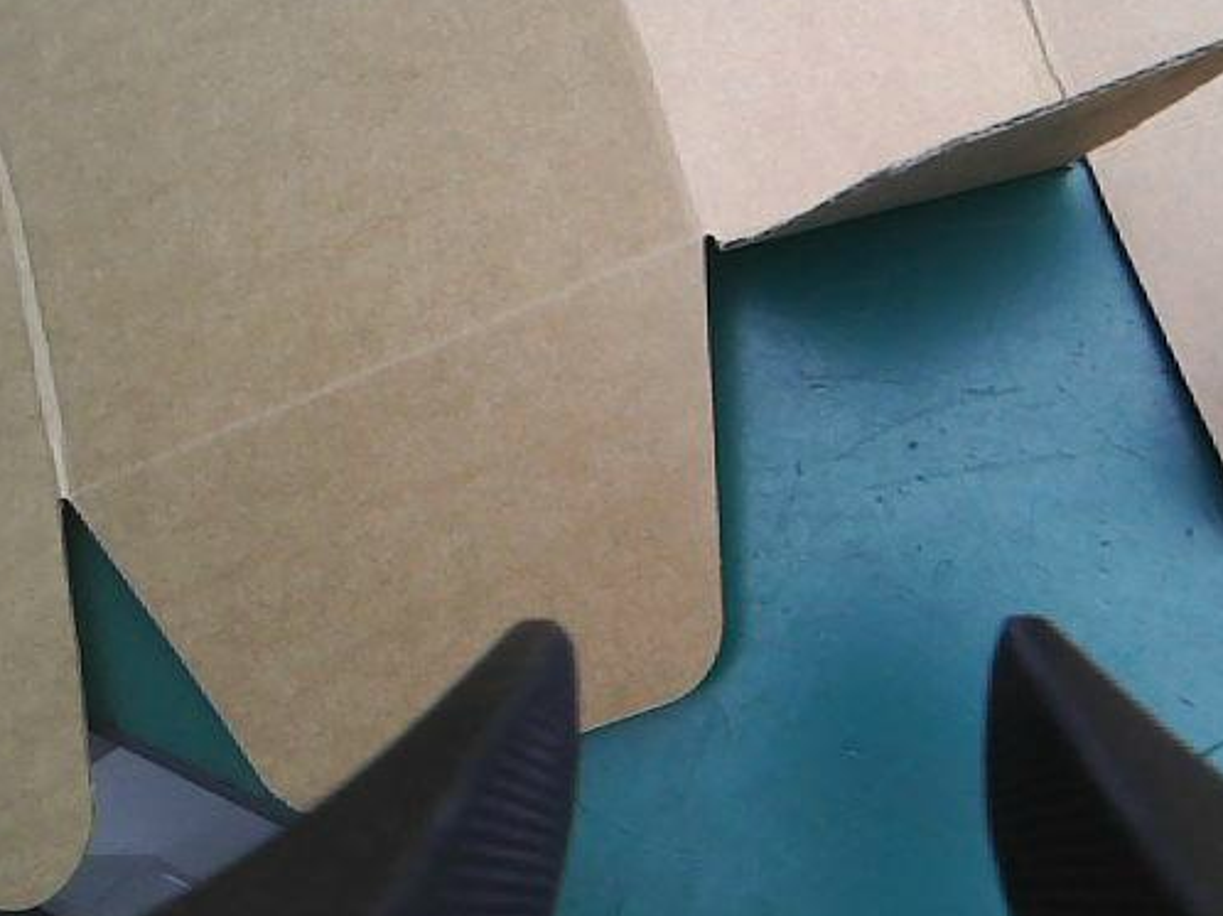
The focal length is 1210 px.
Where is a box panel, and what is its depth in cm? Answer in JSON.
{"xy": [345, 175], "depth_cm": 31.6}
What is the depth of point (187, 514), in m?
0.306
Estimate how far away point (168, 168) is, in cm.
32.1
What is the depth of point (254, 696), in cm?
29.9
